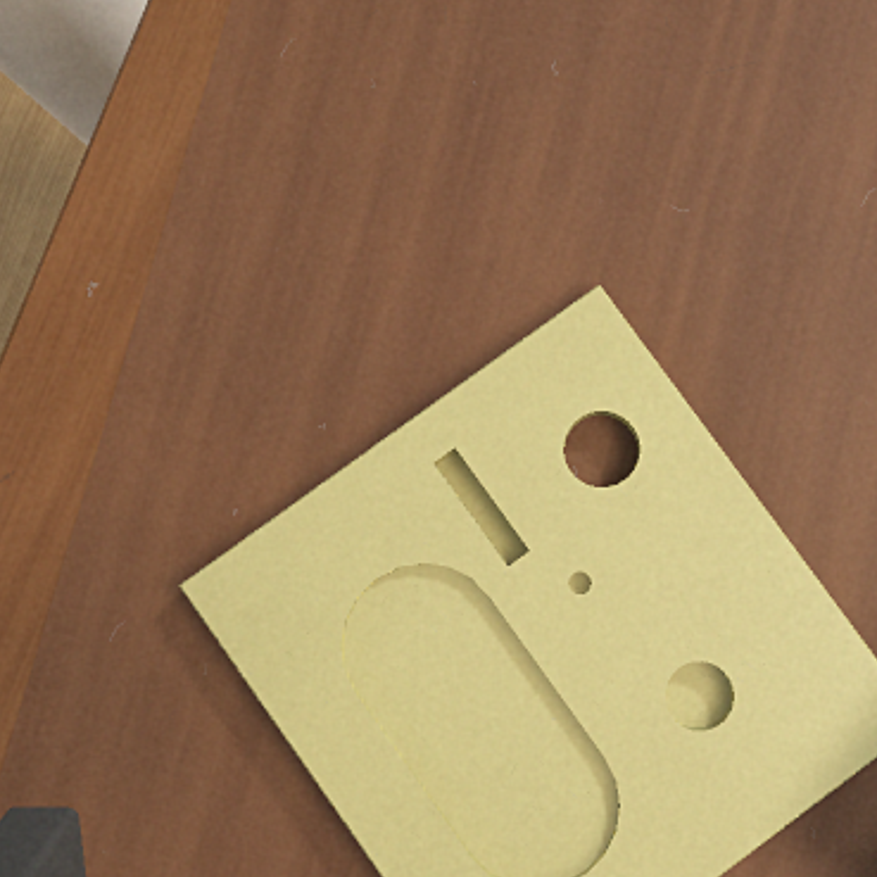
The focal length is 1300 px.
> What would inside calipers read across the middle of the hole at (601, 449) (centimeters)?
2 centimetres
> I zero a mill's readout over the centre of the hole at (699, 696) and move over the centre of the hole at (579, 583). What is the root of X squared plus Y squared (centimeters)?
4 centimetres
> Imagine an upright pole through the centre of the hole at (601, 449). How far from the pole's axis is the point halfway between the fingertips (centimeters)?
5 centimetres
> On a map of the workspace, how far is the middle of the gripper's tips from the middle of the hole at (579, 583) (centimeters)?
2 centimetres
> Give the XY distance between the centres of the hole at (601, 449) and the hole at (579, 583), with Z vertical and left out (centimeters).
3 centimetres
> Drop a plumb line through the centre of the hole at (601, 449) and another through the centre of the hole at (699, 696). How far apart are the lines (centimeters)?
6 centimetres
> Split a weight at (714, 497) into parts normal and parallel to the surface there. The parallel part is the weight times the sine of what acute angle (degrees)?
0 degrees
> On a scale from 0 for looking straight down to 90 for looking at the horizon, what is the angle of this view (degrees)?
8 degrees
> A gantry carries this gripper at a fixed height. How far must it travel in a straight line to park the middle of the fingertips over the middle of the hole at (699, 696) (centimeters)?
3 centimetres
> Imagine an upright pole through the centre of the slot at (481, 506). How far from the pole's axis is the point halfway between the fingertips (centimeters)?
4 centimetres
